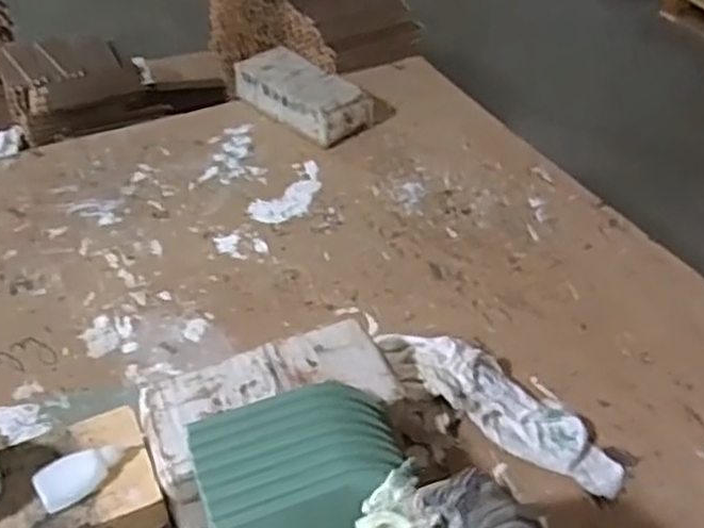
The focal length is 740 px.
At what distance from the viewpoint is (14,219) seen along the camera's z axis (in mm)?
968

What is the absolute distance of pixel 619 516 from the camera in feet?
2.27

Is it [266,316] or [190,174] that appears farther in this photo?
[190,174]

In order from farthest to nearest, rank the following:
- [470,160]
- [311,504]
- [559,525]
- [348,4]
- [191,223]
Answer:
1. [348,4]
2. [470,160]
3. [191,223]
4. [559,525]
5. [311,504]

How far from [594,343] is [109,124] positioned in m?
1.68

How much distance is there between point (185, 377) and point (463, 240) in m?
0.46

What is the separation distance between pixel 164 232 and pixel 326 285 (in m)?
0.23

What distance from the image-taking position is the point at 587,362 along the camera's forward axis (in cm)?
83.4

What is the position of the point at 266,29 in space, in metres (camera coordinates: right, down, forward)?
(-0.254, -0.700, 2.194)

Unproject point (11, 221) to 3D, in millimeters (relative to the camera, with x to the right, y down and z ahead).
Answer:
(-455, -56, 964)

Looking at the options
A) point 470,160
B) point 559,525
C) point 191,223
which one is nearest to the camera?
point 559,525

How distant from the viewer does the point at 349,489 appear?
55.3cm

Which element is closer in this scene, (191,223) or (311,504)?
(311,504)

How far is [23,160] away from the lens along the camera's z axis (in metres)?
1.06

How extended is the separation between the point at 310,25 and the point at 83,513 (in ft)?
5.10

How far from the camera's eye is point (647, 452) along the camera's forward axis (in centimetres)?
74.5

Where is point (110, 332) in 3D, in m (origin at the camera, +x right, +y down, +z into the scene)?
(-0.280, 0.080, 0.845)

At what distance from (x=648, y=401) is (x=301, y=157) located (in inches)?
23.20

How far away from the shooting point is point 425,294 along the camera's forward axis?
91.2 centimetres

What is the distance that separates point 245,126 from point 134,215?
0.865 feet

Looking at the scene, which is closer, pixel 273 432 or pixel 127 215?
pixel 273 432

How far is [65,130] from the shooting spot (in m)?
2.02

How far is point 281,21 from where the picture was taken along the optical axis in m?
2.06
